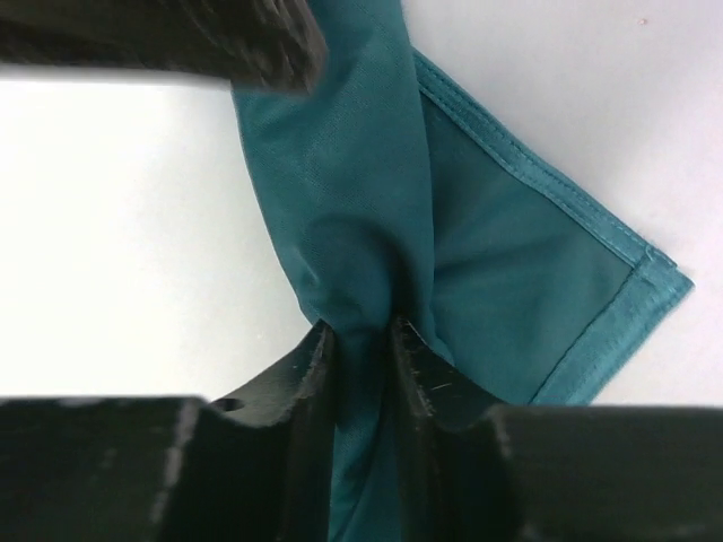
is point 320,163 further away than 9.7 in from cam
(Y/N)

N

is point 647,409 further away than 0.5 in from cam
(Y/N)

Y

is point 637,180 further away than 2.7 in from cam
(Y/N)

Y

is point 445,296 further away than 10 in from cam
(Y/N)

N

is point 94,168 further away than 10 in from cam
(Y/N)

N

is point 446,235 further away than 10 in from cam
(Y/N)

N

